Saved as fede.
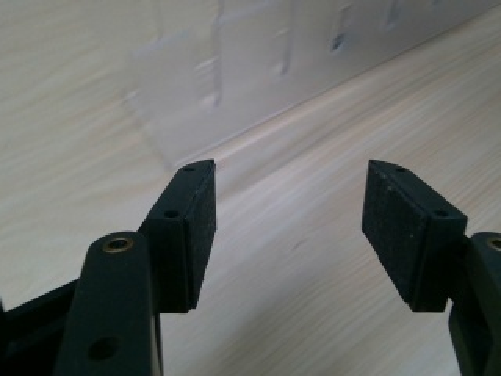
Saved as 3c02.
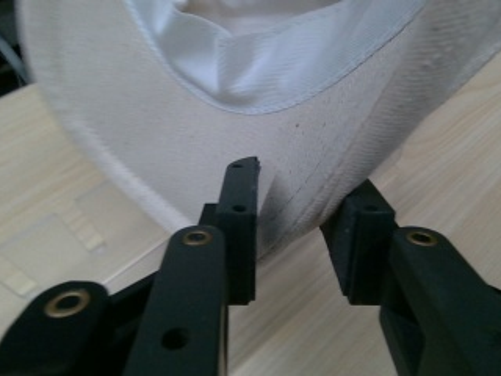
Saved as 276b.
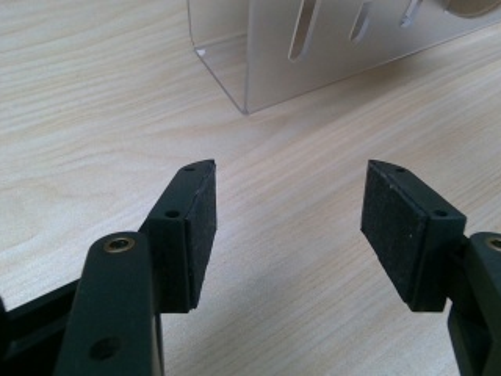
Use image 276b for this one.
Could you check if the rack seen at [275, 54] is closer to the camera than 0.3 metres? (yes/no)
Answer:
yes
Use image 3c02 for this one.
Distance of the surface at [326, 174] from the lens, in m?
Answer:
0.093
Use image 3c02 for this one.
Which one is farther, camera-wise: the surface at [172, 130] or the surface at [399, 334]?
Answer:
surface at [172, 130]
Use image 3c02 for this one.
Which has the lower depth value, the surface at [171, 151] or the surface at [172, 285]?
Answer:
surface at [172, 285]
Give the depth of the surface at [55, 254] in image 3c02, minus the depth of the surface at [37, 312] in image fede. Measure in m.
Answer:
0.116
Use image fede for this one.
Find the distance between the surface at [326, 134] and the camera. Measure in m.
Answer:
0.190
